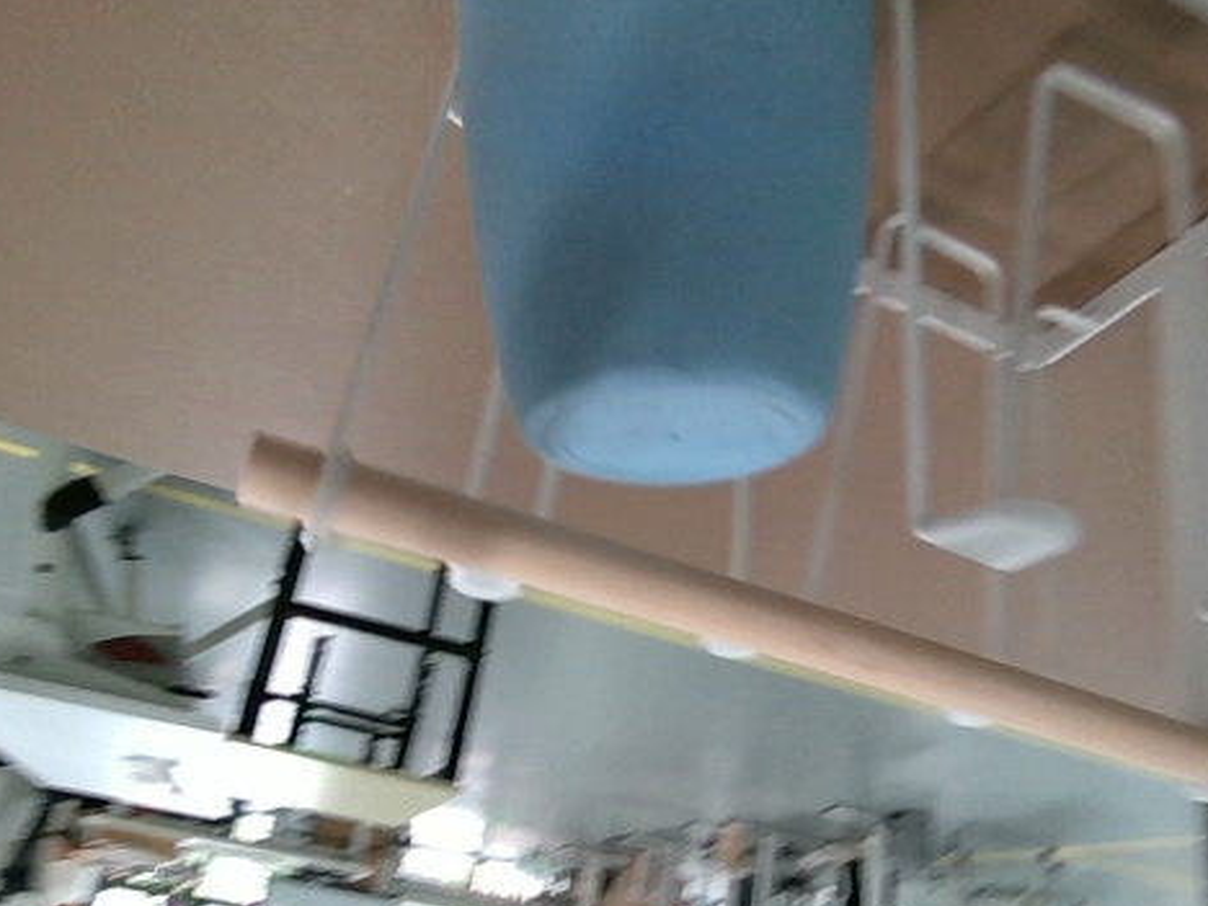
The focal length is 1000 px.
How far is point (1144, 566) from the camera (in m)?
0.51
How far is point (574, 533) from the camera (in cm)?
19.9
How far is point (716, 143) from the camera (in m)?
0.16
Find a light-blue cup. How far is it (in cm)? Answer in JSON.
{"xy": [667, 125], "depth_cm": 16.0}
